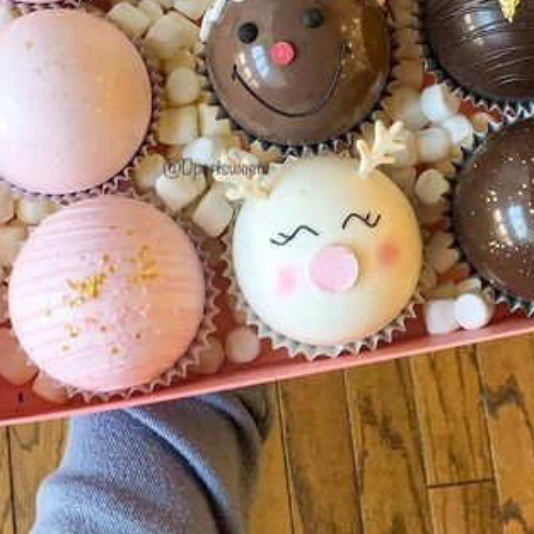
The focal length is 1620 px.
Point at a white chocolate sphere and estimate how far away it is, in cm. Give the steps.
Location: (326, 251)
Opposite edges: (244, 297), (410, 205)
Size in pixels = √((410 - 244)² + (297 - 205)²) = 190 px
Actual size ≈ 6.3 cm
Distance from the camera = focal length × actual size / size in pixels = 1620 × 6.3 / 190 = 53.7 cm
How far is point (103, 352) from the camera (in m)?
0.53
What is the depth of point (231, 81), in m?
0.55
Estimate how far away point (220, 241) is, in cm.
58.4
